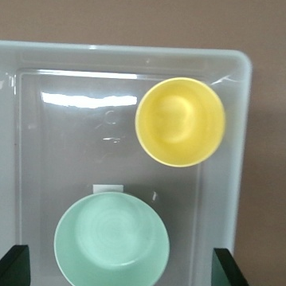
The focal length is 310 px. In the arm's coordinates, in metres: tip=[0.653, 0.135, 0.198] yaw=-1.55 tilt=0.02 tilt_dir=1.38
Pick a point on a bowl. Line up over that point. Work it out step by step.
Bowl: at (112, 245)
Going straight down, the gripper lands at: (136, 187)
Error right in the picture ~ -0.029 m
Error up in the picture ~ -0.069 m
Picture right, in the arm's axes = (cos(yaw), sin(yaw)) = (cos(-1.55), sin(-1.55)) = (0.021, -1.000)
Picture up, in the arm's axes = (-sin(yaw), cos(yaw)) = (1.000, 0.021)
Move = error right * picture right + error up * picture up = -0.029 * (0.021, -1.000) + (-0.069) * (1.000, 0.021) = (-0.070, 0.028) m
New position = tip + move = (0.653, 0.135) + (-0.070, 0.028) = (0.583, 0.163) m
Length of the move = sqrt((-0.070)**2 + 0.028**2) = 0.075 m
Lined up before the move (within 0.02 m)? 0.075 >= 0.02, so no
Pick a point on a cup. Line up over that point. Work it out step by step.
Cup: at (180, 121)
Going straight down, the gripper lands at: (136, 187)
Error right in the picture ~ 0.051 m
Error up in the picture ~ 0.076 m
Picture right, in the arm's axes = (cos(yaw), sin(yaw)) = (cos(-1.55), sin(-1.55)) = (0.021, -1.000)
Picture up, in the arm's axes = (-sin(yaw), cos(yaw)) = (1.000, 0.021)
Move = error right * picture right + error up * picture up = 0.051 * (0.021, -1.000) + 0.076 * (1.000, 0.021) = (0.077, -0.049) m
New position = tip + move = (0.653, 0.135) + (0.077, -0.049) = (0.730, 0.086) m
Length of the move = sqrt(0.077**2 + (-0.049)**2) = 0.091 m
Lined up before the move (within 0.02 m)? 0.091 >= 0.02, so no
